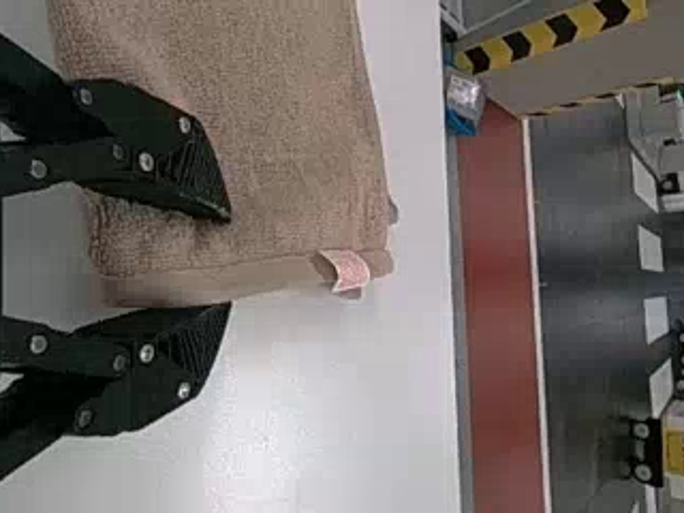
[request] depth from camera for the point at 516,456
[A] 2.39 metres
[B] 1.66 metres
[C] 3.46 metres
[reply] [A] 2.39 metres
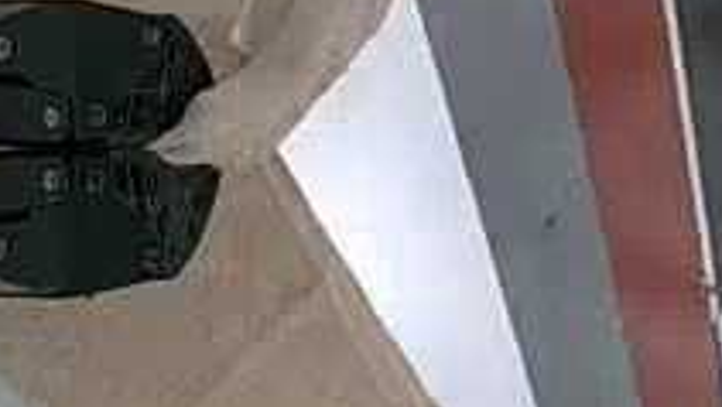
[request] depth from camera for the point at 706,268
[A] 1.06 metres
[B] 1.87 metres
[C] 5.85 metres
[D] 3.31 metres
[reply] [D] 3.31 metres
